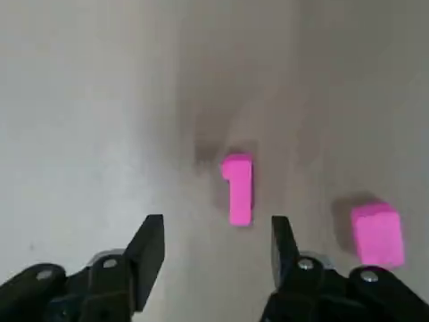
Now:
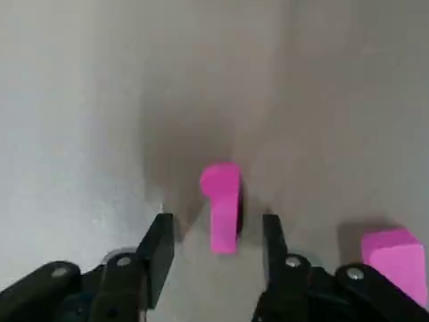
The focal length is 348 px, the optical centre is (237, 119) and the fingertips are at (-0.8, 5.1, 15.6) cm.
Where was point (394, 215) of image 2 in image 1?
[377, 192]
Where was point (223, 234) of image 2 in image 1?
[238, 210]
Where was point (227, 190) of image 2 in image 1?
[242, 175]
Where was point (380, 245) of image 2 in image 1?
[363, 215]
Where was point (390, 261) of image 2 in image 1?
[371, 228]
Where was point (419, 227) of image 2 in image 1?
[398, 201]
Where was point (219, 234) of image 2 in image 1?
[236, 210]
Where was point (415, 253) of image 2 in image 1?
[392, 221]
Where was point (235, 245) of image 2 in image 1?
[249, 218]
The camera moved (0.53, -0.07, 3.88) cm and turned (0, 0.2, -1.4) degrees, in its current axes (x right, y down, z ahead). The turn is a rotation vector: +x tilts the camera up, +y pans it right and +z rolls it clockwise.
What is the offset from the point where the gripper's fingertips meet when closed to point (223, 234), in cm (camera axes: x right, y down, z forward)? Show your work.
Same point in image 1: (238, 210)
Lens distortion: small
Without the rotation = (238, 210) rotated by (0, -0.2, 1.4) degrees = (235, 210)
Parallax in y = 210 − 234 = -24 px
Pixels from centre = 210 − 119 = 91 px
Depth = (focal length × move down − pixels from centre × move ahead) ÷ parallax = (348 × (-0.07) − 91 × 3.88) ÷ (-24) = (-24.36 − 353.08) ÷ (-24) = -377.44 ÷ (-24) = 15.7 cm
Right of the camera = (x − centre x) × depth ÷ focal length = (223 − 237) × 15.7 ÷ 348 = -0.6 cm
Down from the camera = (y − centre y) × depth ÷ focal length = (234 − 119) × 15.7 ÷ 348 = 5.2 cm
Offset = (right, down, depth) − fingertips = (-0.6, 5.2, 15.7) − (-0.8, 5.1, 15.6) = (0.2, 0.1, 0.1) cm
Between the fingers? yes
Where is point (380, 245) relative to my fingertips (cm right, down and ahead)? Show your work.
Same point in image 1: (363, 215)
Lens distortion: small
Without the rotation = (363, 215) rotated by (0, -0.2, 1.4) degrees = (359, 218)
Parallax in y = 218 − 245 = -27 px
Pixels from centre = 218 − 119 = 99 px
Depth = (focal length × move down − pixels from centre × move ahead) ÷ parallax = (348 × (-0.07) − 99 × 3.88) ÷ (-27) = (-24.36 − 384.12) ÷ (-27) = -408.48 ÷ (-27) = 15.1 cm
Right of the camera ≈ 6.3 cm
Down from the camera ≈ 5.6 cm
Offset = (right, down, depth) − fingertips = (6.3, 5.6, 15.1) − (-0.8, 5.1, 15.6) = (7.1, 0.5, -0.5) cm
Between the fingers? no
